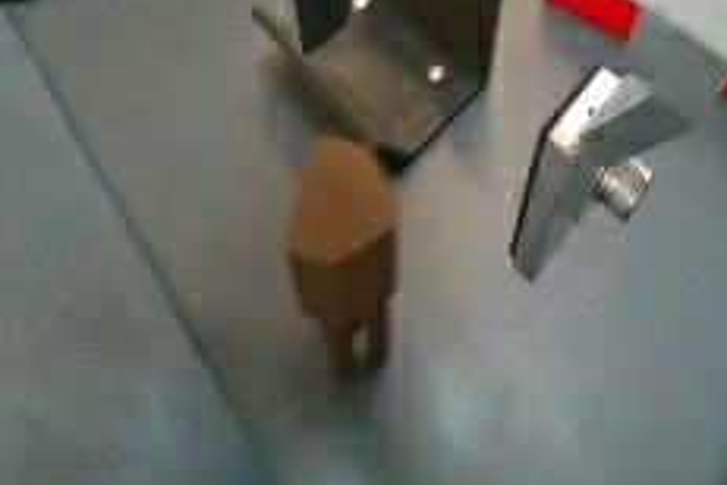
From this vantage point, how far off is the dark-brown hexagonal peg at (x=341, y=231)? Answer: It's roughly 17.2cm from the lens.
Guess the length of the dark-brown hexagonal peg at (x=341, y=231). Answer: I make the dark-brown hexagonal peg at (x=341, y=231) about 10.0cm.
Can you estimate how wide the dark-brown hexagonal peg at (x=341, y=231) actually is? Answer: Roughly 3.8cm.
